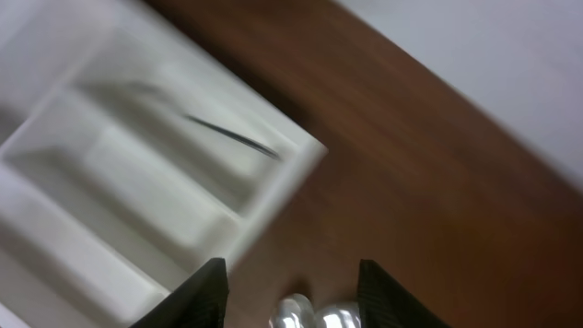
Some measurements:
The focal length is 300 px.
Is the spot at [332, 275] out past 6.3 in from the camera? yes
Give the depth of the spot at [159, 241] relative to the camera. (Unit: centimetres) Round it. about 35 cm
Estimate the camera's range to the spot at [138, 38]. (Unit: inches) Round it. about 14 in
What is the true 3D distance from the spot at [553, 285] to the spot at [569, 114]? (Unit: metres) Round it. about 0.21 m
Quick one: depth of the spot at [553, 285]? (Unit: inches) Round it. about 15 in
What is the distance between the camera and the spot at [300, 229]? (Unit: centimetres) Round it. about 36 cm
